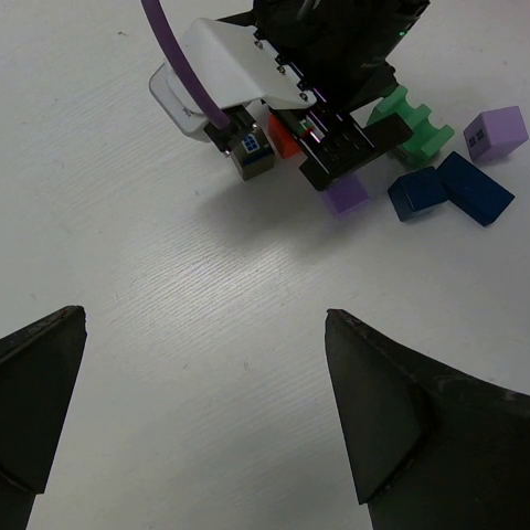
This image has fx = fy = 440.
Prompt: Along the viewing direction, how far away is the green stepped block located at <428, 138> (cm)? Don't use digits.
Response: thirty-four centimetres

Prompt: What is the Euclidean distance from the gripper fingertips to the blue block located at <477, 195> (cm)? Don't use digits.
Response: twenty-nine centimetres

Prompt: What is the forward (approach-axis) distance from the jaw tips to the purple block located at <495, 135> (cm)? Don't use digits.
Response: twenty-one centimetres

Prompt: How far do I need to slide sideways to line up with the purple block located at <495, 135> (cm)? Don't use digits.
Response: right: twenty-two centimetres

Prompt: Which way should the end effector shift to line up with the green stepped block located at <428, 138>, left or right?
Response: right

